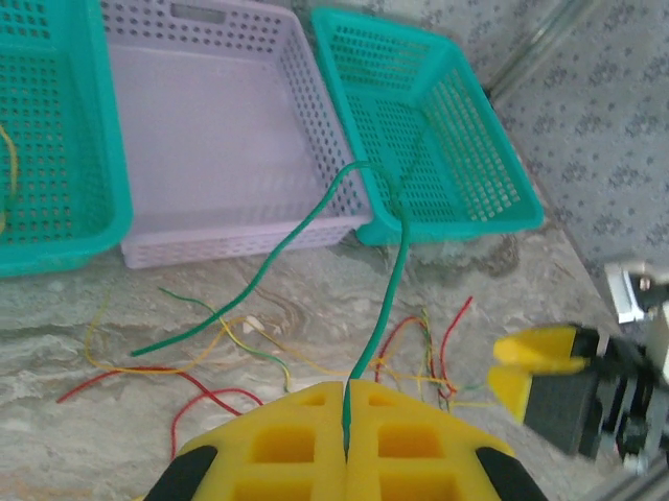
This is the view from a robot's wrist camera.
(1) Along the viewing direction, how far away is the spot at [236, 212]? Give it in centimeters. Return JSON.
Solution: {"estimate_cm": 47.1}
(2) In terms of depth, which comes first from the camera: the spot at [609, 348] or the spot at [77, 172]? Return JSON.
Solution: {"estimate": "spot at [609, 348]"}
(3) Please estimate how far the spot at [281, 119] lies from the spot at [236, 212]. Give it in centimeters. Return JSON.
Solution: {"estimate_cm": 16.9}
